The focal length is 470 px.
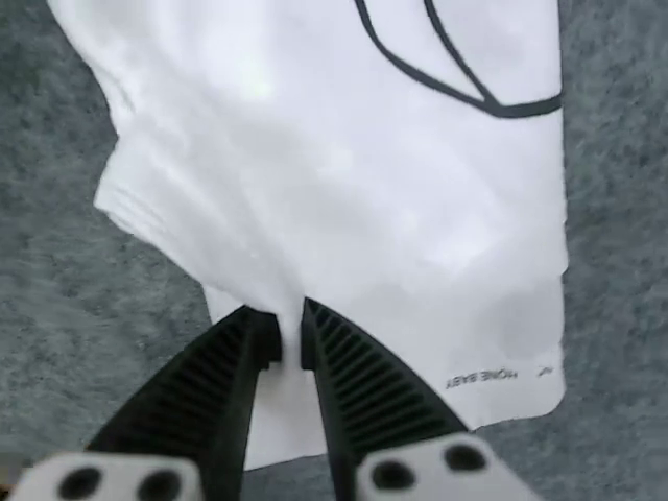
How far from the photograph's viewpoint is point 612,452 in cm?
22.8

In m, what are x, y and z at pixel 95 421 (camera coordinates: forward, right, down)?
(0.208, -0.101, 0.077)

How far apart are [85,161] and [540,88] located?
0.153 m

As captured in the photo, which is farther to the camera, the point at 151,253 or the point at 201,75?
the point at 151,253

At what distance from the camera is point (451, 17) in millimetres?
144

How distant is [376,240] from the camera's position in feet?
0.540

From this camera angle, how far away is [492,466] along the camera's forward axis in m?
0.076

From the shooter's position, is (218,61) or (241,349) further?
(218,61)

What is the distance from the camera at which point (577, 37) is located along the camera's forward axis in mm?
150

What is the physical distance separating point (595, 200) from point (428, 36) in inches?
3.40

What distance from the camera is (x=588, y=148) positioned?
0.165 metres

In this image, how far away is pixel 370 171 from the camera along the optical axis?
15.6 cm

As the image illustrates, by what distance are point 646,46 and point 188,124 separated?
0.147m

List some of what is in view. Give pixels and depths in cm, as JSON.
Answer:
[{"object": "white shirt", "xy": [344, 177], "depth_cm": 15.6}]

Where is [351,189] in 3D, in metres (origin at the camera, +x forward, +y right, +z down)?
(0.158, 0.008, -0.018)

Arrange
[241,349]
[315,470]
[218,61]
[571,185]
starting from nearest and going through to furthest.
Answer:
[241,349] → [218,61] → [571,185] → [315,470]

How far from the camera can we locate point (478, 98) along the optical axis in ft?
0.505
